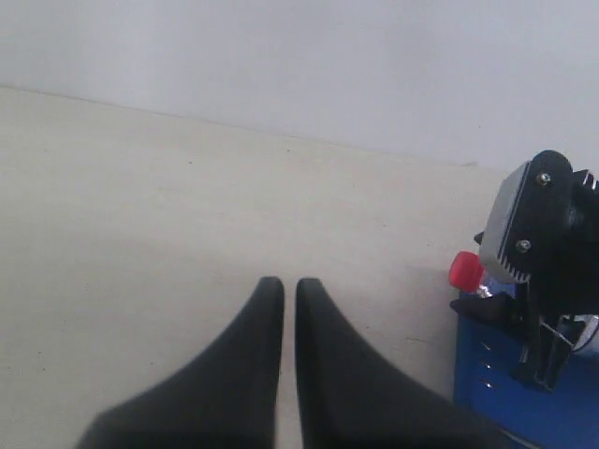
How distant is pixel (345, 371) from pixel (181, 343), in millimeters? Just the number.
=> 296
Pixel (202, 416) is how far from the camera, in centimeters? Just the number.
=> 5.5
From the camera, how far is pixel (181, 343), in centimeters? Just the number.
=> 34.0
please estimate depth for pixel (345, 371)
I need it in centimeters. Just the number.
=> 7.0
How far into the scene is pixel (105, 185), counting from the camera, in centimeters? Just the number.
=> 49.8
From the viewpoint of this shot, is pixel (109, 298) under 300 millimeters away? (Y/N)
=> N
